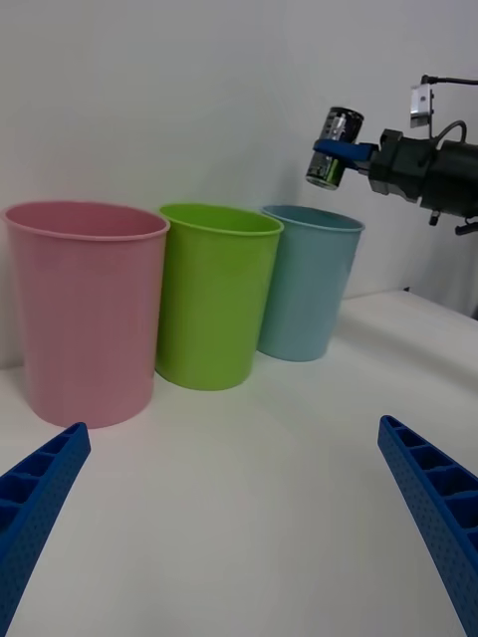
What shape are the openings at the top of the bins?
The openings are round.
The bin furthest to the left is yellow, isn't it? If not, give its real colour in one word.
Pink
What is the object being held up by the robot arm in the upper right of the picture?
A drink can
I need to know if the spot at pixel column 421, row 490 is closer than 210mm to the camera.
Yes
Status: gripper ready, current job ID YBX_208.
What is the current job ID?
YBX_208
